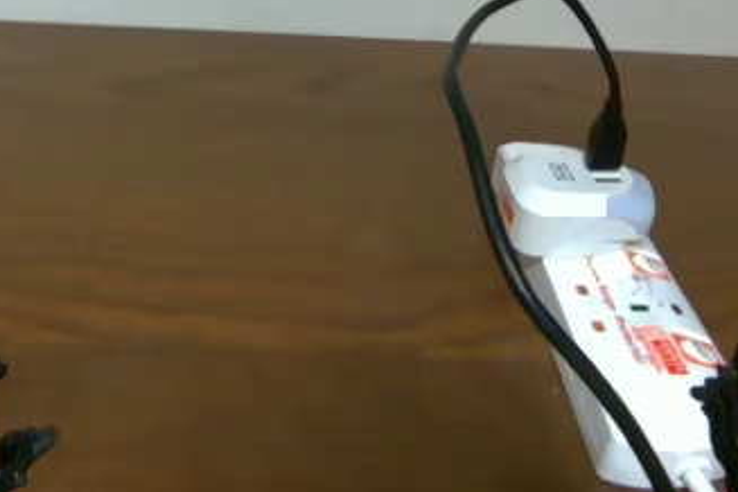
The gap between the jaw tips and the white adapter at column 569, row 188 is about 26.2 centimeters.
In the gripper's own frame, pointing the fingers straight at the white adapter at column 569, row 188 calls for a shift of 10.5 centimeters to the right and 8.3 centimeters down.
